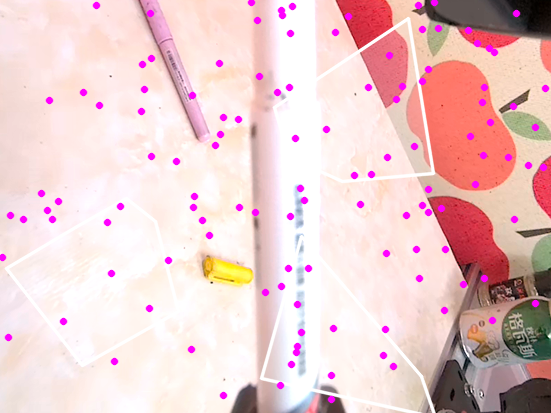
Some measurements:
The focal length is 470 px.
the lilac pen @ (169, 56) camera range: 36.2 cm
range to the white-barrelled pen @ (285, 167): 6.8 cm
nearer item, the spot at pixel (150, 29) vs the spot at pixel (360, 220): The spot at pixel (150, 29)
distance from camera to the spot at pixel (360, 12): 69.6 cm
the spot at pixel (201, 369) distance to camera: 31.9 cm
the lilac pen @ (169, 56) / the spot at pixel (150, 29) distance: 2.7 cm
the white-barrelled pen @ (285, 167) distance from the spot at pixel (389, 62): 68.6 cm
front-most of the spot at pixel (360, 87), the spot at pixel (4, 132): The spot at pixel (4, 132)
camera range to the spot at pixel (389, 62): 69.8 cm
